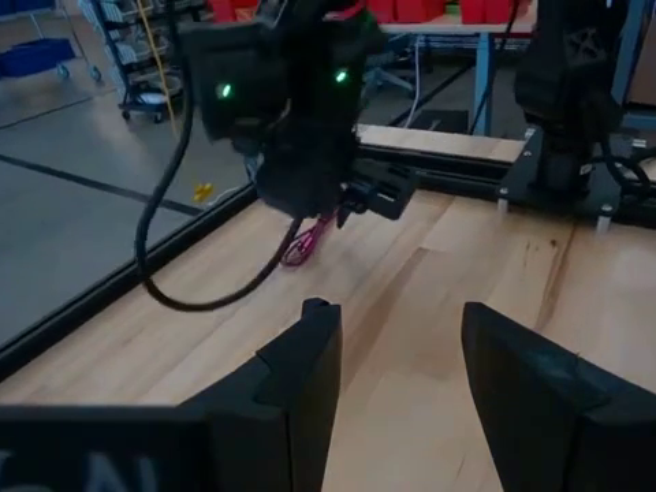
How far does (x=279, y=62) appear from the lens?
310mm

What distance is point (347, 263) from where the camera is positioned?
1.519ft

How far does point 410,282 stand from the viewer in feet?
1.385

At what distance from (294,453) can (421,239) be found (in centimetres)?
42.8

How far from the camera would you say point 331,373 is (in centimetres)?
8.8

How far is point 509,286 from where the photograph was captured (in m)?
0.394

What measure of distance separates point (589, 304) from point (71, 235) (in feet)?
8.721

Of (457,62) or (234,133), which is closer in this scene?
(234,133)

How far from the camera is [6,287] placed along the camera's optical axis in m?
2.169

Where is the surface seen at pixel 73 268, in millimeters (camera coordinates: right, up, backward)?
(-1204, -108, -2215)

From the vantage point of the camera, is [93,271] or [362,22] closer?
[362,22]

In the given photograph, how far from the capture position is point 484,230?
18.54 inches

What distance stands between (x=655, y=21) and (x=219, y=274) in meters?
1.902

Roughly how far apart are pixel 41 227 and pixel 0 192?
80.5 centimetres

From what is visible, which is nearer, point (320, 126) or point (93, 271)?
point (320, 126)

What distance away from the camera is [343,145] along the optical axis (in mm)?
355

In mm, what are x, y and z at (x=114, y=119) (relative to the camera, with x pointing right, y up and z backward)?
(-1886, 1124, -4121)

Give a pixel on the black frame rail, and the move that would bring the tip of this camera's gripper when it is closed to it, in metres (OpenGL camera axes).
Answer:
[459, 166], offset (0.155, 0.126, -0.467)
